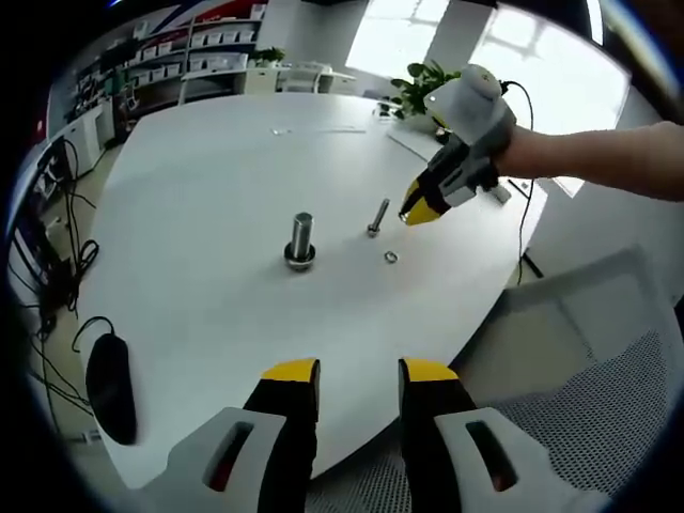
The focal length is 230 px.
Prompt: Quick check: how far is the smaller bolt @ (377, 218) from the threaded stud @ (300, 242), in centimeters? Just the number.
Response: 12.3

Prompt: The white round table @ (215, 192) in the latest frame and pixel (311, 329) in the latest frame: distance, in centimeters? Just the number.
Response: 26.4

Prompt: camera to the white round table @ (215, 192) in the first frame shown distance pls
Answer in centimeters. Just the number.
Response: 29.9

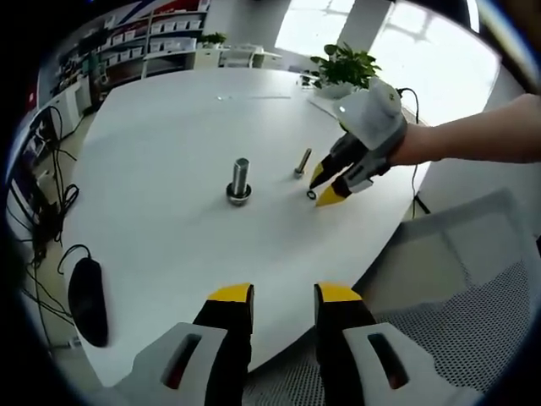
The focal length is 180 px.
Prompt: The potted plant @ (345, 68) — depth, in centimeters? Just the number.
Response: 72.4

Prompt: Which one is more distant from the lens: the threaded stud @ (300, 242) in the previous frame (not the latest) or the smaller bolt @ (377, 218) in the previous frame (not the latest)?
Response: smaller bolt

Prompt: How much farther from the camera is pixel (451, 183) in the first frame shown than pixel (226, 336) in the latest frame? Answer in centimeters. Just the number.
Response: 15.9

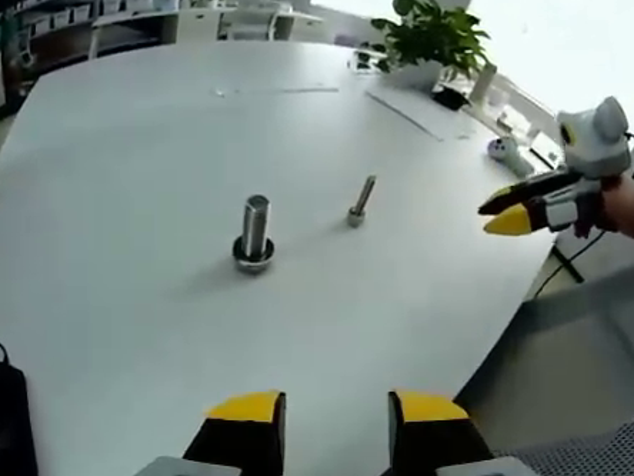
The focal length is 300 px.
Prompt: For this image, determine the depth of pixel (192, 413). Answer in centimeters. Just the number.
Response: 16.3

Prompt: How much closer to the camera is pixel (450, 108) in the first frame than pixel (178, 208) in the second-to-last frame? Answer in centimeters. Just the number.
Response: 6.6

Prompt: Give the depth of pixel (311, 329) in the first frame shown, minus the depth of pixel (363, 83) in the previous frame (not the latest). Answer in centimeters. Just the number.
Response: -55.0

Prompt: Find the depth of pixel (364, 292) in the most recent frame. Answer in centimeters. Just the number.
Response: 27.0

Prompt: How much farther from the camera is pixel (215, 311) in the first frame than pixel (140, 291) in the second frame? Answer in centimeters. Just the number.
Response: 5.3

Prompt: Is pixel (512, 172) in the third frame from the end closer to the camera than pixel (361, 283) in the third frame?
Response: yes

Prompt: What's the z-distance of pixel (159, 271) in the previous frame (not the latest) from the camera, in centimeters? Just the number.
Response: 16.3

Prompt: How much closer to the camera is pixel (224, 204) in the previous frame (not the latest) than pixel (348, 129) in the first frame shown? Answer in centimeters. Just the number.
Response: 38.3

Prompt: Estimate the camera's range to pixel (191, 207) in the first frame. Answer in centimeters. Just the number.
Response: 26.6

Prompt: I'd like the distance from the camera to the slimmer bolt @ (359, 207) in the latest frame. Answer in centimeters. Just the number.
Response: 31.8

